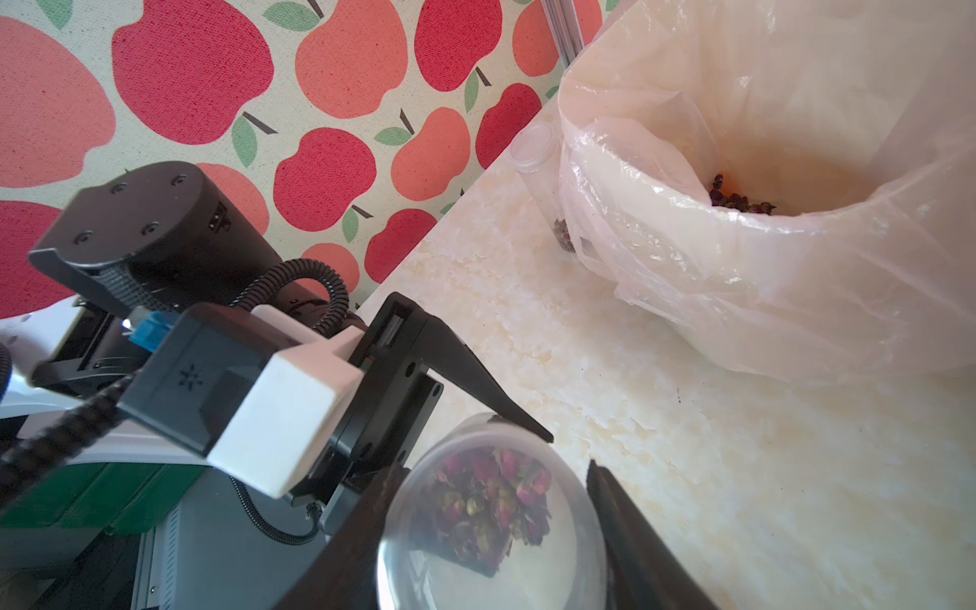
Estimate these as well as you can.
Relative to the jaws, the side-to-side position of the lid near [534, 147] is 44 mm to the right.
Ignoring sideways offset, the lid near [534, 147] is ahead of the fingertips along the gripper's axis by 342 mm.
In the tool frame, the up-or-down offset from the tool line to the lid near [534, 147] is 55 mm up.
